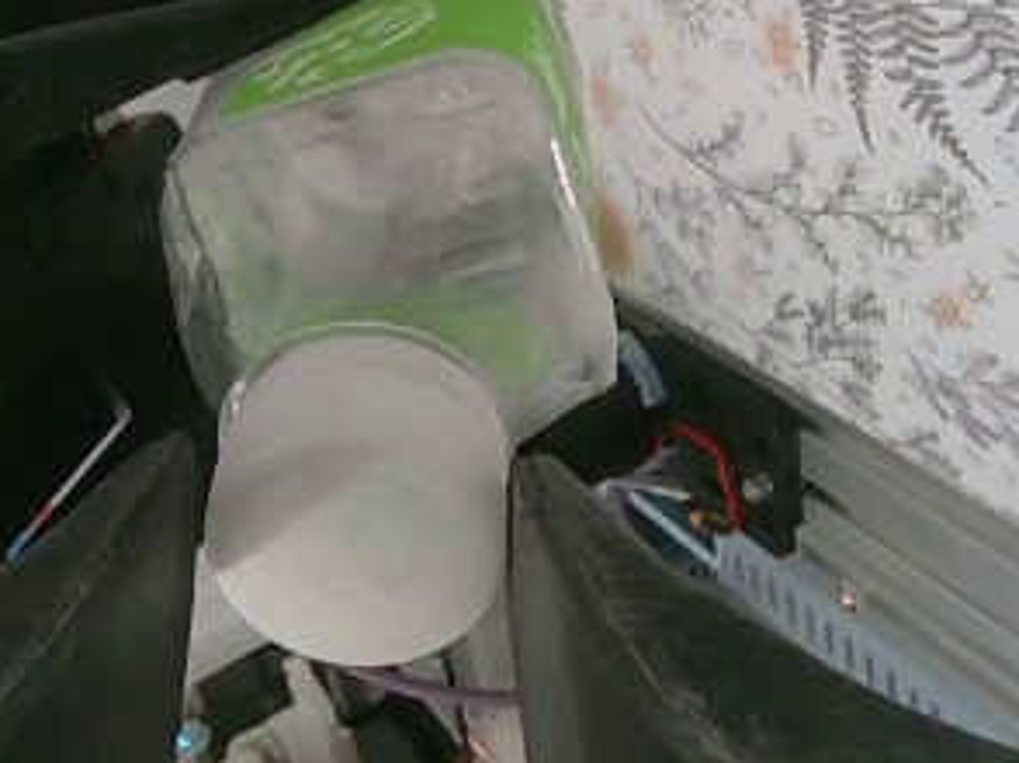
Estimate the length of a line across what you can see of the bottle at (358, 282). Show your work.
Actual size ~ 5.7 cm
Edges: (179, 304), (596, 255)
Size in pixels = sqrt((596 - 179)**2 + (304 - 255)**2) = 420 px
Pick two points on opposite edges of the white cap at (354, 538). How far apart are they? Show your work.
Actual size ~ 3.5 cm
Edges: (350, 664), (362, 335)
Size in pixels = sqrt((362 - 350)**2 + (664 - 335)**2) = 329 px
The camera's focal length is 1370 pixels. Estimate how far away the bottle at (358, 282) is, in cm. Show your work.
Distance = focal length * actual size / size in pixels = 1370 * 5.7 / 420 = 18.6 cm
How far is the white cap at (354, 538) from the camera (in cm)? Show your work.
Distance = focal length * actual size / size in pixels = 1370 * 3.5 / 329 = 14.6 cm
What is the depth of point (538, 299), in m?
0.17
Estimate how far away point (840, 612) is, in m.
0.52
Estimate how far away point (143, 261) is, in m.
0.26
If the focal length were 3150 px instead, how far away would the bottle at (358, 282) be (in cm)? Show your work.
Distance = focal length * actual size / size in pixels = 3150 * 5.7 / 420 = 42.8 cm
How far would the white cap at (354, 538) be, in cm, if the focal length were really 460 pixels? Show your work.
Distance = focal length * actual size / size in pixels = 460 * 3.5 / 329 = 4.9 cm
